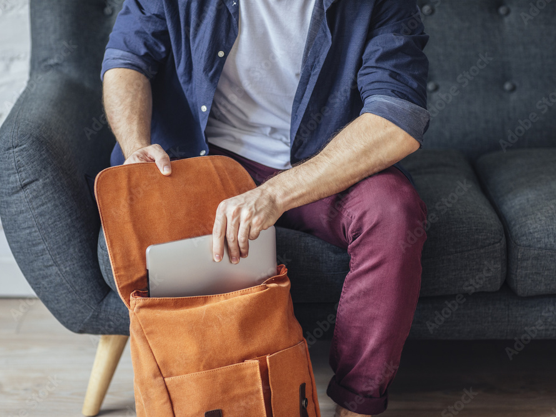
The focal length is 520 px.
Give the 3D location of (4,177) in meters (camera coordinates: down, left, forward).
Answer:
(-0.06, 0.51, 0.98)

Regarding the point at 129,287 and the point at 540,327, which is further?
the point at 540,327

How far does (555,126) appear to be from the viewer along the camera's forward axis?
1543 mm

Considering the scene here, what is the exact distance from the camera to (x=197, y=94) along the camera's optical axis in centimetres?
111

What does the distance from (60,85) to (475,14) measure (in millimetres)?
1163

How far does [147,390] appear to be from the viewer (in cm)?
77

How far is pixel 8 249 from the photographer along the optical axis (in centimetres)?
168

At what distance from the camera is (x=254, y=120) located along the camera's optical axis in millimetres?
1137

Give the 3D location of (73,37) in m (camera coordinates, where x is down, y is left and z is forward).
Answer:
(-0.46, 0.56, 1.43)

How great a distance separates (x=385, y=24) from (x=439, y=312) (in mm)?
595

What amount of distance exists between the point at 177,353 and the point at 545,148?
123cm

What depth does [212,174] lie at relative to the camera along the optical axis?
92 cm

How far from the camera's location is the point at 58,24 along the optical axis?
141 cm

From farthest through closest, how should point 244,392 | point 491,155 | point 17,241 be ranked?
point 491,155, point 17,241, point 244,392

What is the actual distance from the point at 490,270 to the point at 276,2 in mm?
690

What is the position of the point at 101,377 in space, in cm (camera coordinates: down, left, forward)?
(36, 37, 111)

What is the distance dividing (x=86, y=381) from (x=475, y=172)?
1.14 metres

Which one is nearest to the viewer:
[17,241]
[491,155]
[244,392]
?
[244,392]

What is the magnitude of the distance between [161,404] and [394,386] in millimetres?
632

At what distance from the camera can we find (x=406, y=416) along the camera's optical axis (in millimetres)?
1098

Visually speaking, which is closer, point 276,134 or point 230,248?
point 230,248

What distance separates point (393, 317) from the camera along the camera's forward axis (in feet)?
2.94

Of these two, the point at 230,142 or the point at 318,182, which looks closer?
the point at 318,182
